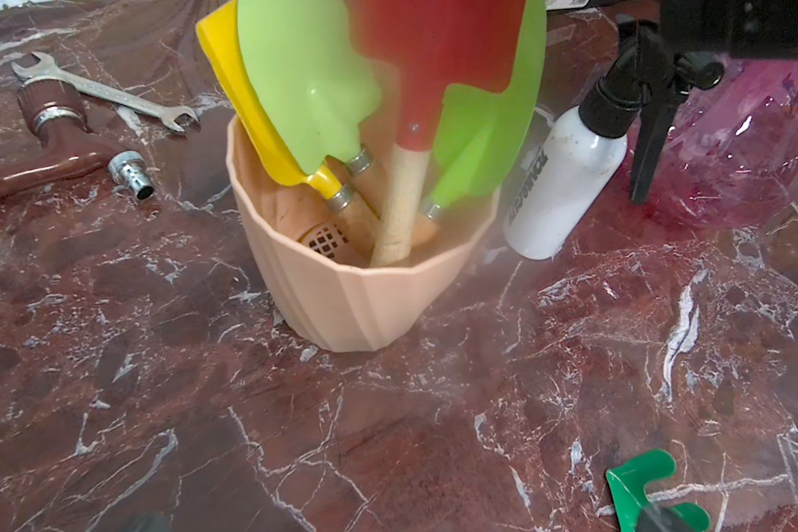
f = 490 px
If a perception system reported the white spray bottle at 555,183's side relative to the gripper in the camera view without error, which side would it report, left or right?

right

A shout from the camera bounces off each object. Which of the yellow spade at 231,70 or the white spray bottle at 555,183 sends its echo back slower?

the white spray bottle

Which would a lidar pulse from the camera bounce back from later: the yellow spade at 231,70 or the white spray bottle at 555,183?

the white spray bottle

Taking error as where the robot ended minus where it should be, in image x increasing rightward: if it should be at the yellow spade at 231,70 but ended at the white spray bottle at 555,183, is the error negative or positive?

positive

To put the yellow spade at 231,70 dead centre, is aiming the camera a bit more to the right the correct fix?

no

